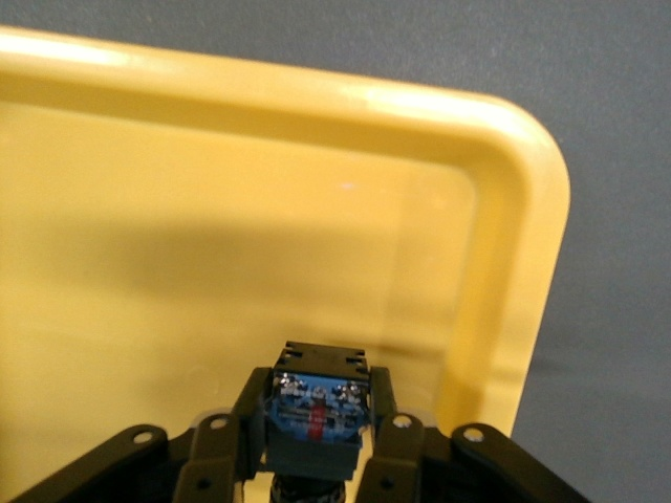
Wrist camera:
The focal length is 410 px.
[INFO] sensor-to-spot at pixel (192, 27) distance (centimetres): 16.0
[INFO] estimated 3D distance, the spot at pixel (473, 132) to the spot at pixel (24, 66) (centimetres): 16.0
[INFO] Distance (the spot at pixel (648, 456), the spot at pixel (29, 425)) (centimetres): 29.7
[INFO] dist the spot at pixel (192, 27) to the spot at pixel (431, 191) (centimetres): 11.6
